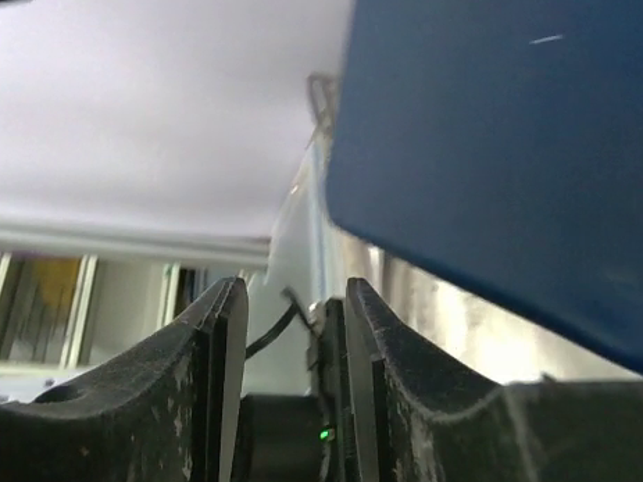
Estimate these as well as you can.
Compared with the point at (136,71), is the point at (521,61) closer to the camera?
Yes.

I want to know how far the point at (452,279) is from the camera. I need it in mm.
124 mm.

What is the distance between the camera and the point at (193,385) (mm)?
87 mm or so.

Find the depth of the point at (282,210). I need it in mm.
Looks like 665 mm.

Depth of the point at (311,153) from the viewer (mm)?
Roughly 549 mm.

How far from the camera would you say the point at (410,324) is (mm)?
Approximately 294 mm.

